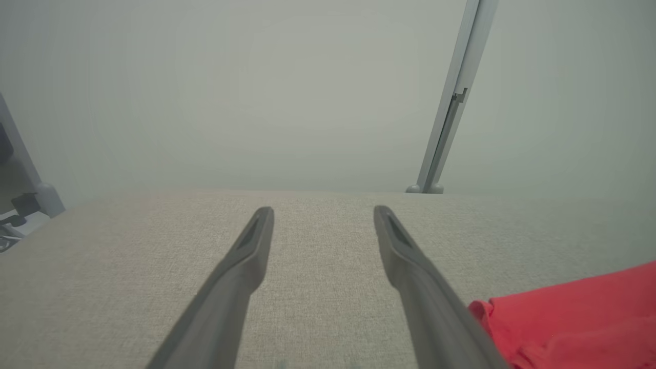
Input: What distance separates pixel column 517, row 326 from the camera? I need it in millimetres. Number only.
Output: 178
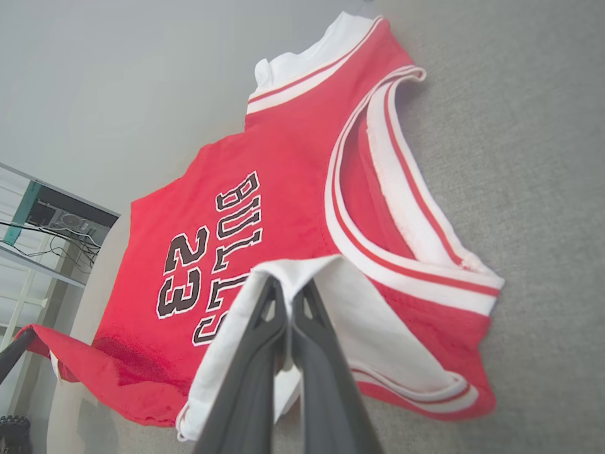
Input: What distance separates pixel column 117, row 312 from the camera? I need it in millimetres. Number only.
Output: 366
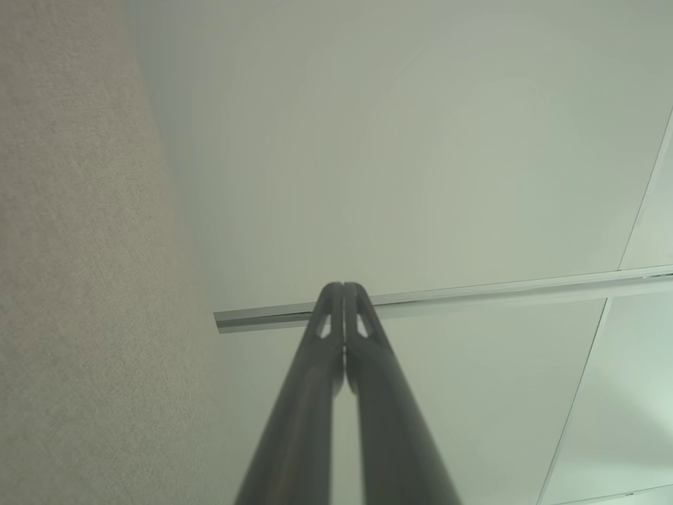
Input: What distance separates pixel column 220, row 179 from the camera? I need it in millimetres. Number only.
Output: 679
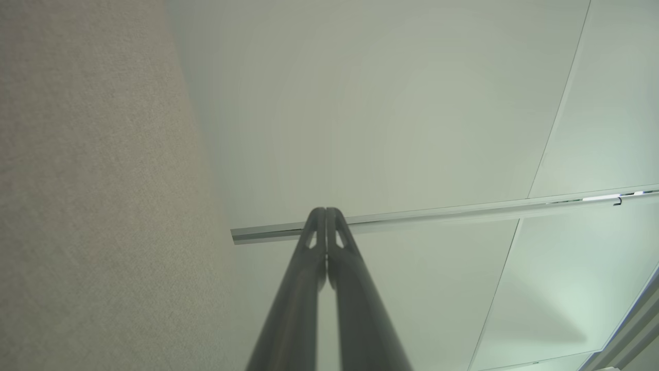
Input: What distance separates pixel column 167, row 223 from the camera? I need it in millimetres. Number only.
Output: 261
